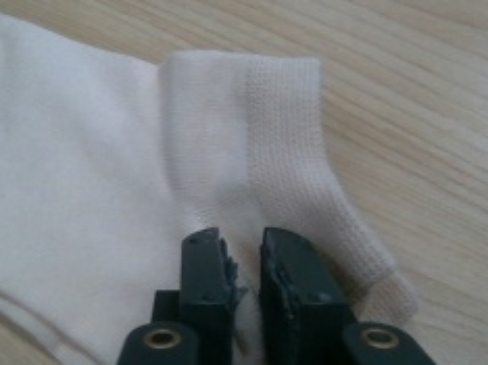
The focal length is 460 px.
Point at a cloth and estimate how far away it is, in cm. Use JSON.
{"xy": [82, 153], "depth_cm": 12.1}
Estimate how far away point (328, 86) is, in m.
0.145
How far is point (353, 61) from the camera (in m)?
0.150
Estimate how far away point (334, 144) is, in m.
0.135
